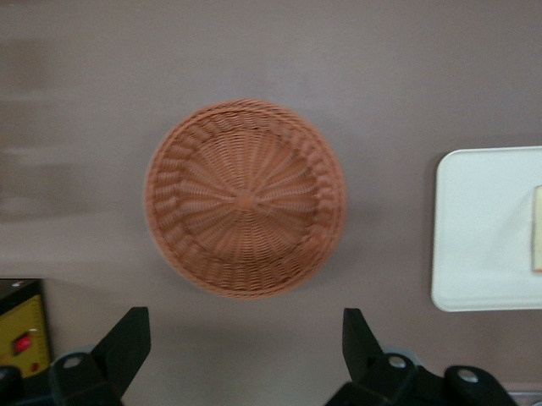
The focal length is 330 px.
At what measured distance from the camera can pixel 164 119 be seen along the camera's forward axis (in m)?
0.51

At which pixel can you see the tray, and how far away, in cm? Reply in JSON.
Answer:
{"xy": [474, 254], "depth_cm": 53.1}

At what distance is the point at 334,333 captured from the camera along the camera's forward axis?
1.857 feet

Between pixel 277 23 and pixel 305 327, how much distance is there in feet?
1.61

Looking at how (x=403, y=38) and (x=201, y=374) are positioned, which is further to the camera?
(x=201, y=374)

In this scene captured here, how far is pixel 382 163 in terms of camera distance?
0.51 m

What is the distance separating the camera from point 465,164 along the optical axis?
50.6cm

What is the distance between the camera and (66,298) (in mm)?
572

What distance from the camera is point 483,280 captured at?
539 millimetres

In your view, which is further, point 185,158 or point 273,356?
point 273,356

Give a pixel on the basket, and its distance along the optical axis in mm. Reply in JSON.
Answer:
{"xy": [246, 199], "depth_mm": 516}

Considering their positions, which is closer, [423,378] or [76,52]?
[423,378]

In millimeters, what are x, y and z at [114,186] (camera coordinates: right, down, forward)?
(-258, -34, 533)

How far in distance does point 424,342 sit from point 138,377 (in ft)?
1.69

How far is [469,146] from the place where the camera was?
0.50 meters

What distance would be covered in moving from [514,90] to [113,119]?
2.006 feet

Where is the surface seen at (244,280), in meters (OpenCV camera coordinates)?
(-0.046, 0.115, 0.516)

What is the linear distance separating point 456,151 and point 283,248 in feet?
1.01

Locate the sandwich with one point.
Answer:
[537,229]

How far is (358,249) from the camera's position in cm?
53.7
